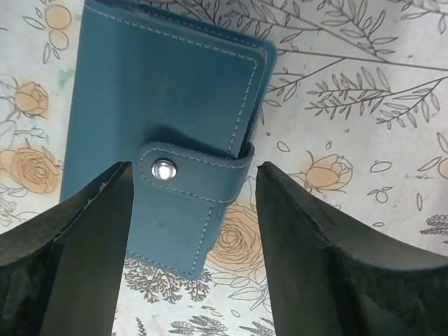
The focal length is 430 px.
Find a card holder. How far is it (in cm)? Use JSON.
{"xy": [171, 79], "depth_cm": 15.6}
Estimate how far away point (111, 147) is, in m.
0.173
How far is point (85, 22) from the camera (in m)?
0.160
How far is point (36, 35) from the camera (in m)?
0.194
